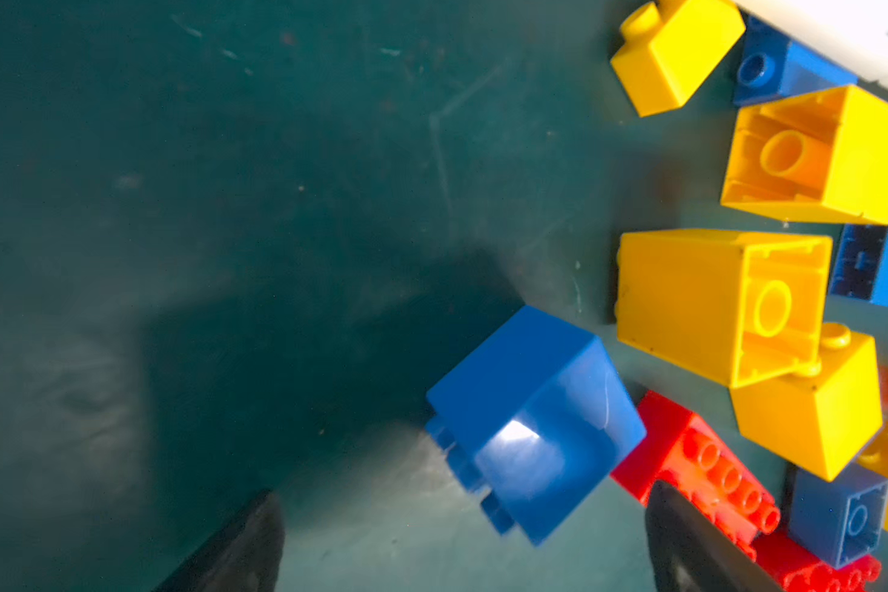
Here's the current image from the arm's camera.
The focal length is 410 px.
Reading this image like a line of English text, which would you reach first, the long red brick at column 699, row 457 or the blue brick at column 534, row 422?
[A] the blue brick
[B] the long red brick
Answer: A
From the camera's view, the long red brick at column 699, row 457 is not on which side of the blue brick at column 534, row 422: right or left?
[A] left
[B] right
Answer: A
